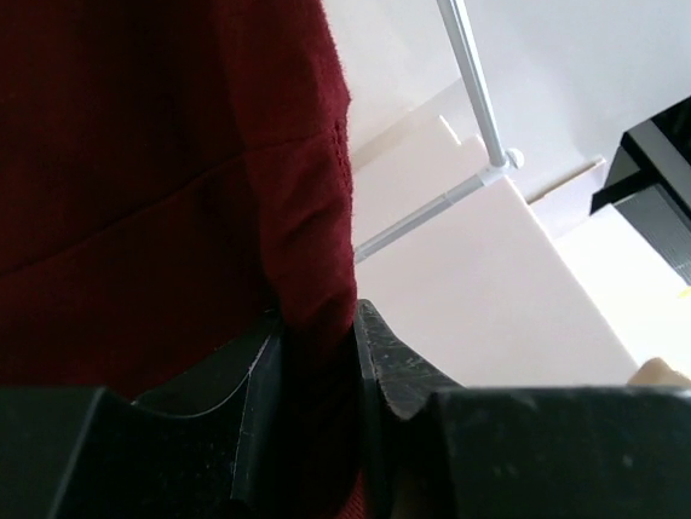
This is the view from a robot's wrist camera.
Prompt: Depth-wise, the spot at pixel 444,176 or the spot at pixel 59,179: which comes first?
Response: the spot at pixel 59,179

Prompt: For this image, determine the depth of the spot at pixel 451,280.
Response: 82.6 centimeters

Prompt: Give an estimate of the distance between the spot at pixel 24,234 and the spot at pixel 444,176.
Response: 80.0 centimeters

